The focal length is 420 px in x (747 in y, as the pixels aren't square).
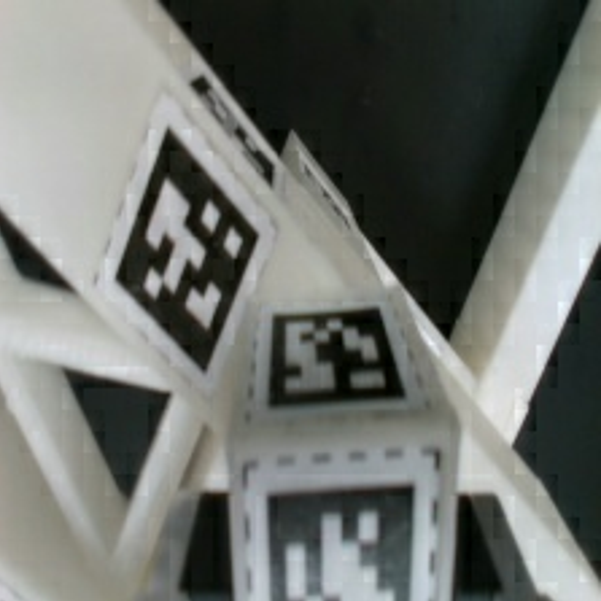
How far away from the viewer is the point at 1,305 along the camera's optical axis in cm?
9.4

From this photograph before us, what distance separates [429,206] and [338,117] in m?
0.045

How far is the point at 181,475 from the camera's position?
0.333 feet

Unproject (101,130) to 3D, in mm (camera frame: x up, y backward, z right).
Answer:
(17, -78, -36)

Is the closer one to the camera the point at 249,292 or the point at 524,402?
the point at 249,292

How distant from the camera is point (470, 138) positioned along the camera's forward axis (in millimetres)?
177

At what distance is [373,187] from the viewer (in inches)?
7.06

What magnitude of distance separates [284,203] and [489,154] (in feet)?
0.418

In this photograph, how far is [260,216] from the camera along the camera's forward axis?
0.082 metres

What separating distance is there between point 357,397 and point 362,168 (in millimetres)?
127

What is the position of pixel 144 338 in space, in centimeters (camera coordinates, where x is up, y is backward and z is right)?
(-0.4, -8.6, -3.1)

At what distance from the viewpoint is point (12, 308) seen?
0.311 ft

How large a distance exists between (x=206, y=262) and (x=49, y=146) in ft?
0.099

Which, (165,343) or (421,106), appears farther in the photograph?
(421,106)

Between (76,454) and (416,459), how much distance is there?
0.286ft

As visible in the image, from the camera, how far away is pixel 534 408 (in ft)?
0.666

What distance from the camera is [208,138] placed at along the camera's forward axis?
0.260 ft

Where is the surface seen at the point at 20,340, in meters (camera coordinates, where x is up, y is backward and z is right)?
(-0.005, -0.094, -0.062)

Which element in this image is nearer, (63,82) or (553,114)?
(63,82)

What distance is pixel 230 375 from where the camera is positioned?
0.289 ft
